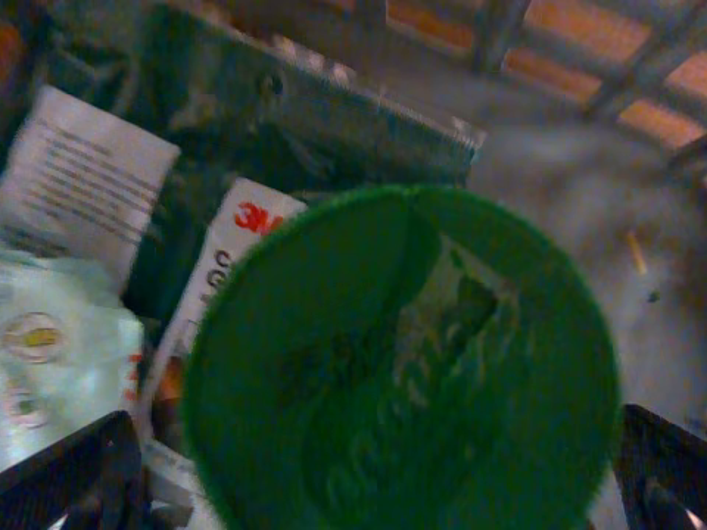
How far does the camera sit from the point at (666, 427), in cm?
Approximately 8.0 cm
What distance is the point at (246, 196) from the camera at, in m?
Approximately 0.151 m
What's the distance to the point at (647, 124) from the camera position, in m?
Approximately 0.120 m
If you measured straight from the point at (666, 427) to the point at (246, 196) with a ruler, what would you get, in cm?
Approximately 12.3 cm
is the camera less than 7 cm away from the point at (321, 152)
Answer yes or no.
No
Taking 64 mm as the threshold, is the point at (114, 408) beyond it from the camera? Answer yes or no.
Yes
